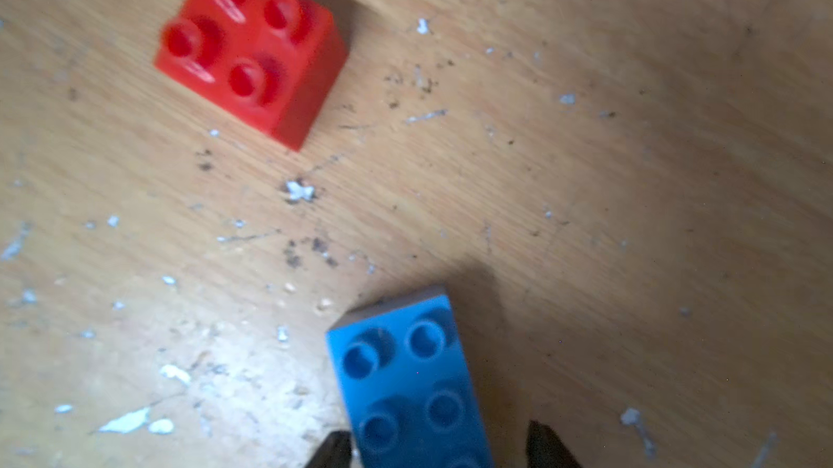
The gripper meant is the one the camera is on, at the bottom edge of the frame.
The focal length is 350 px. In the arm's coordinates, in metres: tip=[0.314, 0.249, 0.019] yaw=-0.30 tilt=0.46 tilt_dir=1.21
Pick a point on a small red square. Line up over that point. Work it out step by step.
Small red square: at (254, 49)
Where the gripper would land: (432, 448)
Offset right in the picture: about -0.044 m
Offset up in the picture: about 0.095 m
Picture right, in the arm's axes = (cos(yaw), sin(yaw)) = (cos(-0.30), sin(-0.30)) = (0.955, -0.296)
Picture up, in the arm's axes = (-sin(yaw), cos(yaw)) = (0.296, 0.955)
Move = offset right * picture right + offset up * picture up = -0.044 * (0.955, -0.296) + 0.095 * (0.296, 0.955) = (-0.014, 0.104) m
Goal = tip + move = (0.314, 0.249) + (-0.014, 0.104) = (0.300, 0.353) m
Length of the move = sqrt((-0.014)^2 + 0.104^2) = 0.105 m
Already lined up (within 0.02 m)? 0.105 >= 0.02, so no
